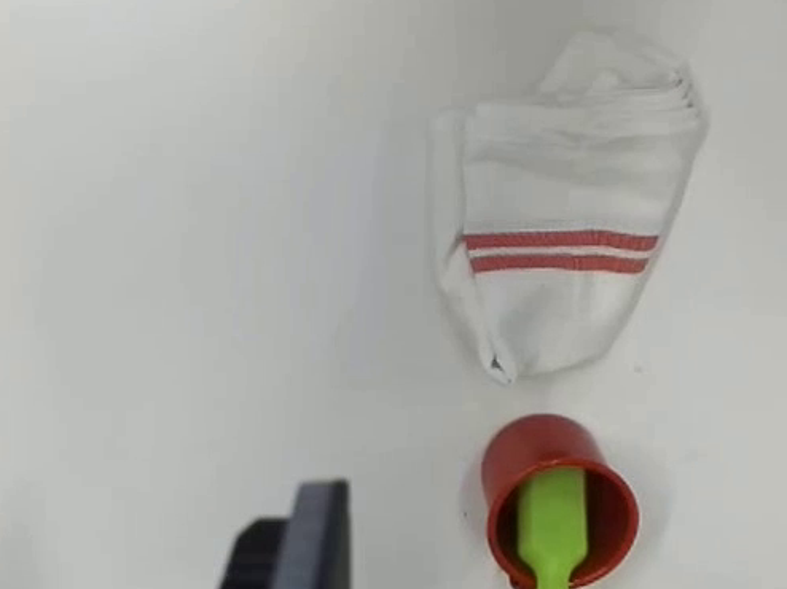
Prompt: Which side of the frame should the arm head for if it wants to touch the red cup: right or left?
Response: right

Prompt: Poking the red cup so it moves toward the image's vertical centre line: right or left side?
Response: right

